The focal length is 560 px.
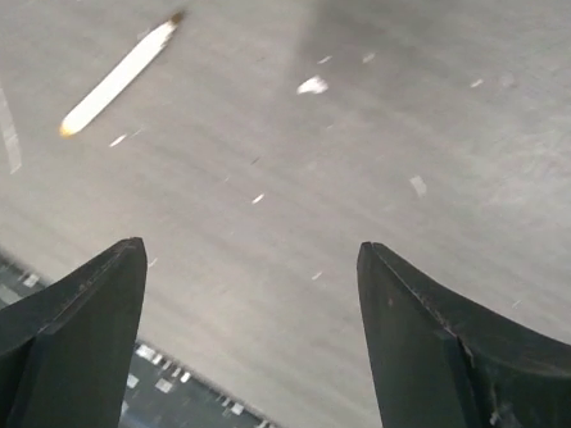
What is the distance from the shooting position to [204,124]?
0.263 m

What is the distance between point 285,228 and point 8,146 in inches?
6.37

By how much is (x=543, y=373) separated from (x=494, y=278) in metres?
0.211

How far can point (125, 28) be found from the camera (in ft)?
0.826

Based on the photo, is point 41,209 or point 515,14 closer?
point 515,14

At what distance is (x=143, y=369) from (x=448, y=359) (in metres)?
0.297

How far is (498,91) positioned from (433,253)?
0.079 metres

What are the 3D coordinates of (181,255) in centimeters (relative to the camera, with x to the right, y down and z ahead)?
(-5.7, 2.2, 30.0)

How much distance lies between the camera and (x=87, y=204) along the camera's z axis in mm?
302

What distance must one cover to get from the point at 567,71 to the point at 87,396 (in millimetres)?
203

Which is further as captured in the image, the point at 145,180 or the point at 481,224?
the point at 145,180

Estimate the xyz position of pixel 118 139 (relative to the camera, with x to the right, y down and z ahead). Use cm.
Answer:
(-8.5, -3.8, 27.8)

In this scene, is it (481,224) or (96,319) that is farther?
(481,224)

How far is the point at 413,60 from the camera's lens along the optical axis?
0.226m

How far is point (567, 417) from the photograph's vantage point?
5.2 cm

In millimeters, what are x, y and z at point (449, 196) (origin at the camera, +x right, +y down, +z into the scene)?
(72, -8, 248)

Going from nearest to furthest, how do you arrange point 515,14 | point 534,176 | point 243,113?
point 515,14 → point 534,176 → point 243,113

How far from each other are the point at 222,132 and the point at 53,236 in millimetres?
130

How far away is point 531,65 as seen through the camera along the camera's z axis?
21.6cm

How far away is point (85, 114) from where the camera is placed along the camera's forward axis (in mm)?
271

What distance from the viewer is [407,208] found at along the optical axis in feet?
0.838

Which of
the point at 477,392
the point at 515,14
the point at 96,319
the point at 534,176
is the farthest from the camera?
the point at 534,176

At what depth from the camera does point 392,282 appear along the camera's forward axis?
113 millimetres
